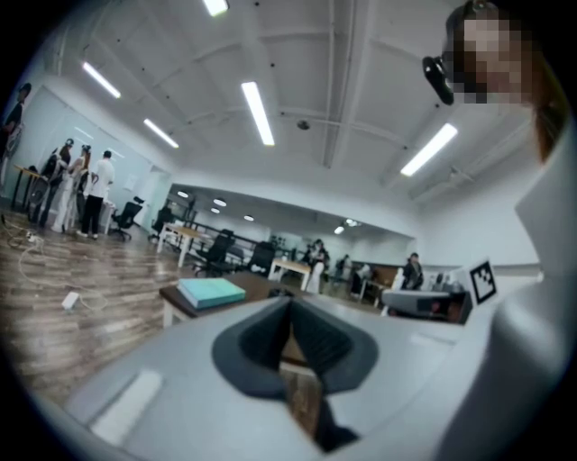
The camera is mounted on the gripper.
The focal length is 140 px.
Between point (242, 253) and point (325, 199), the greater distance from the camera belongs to point (325, 199).
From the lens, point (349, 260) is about 4.68 metres away.
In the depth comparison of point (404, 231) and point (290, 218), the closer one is point (404, 231).
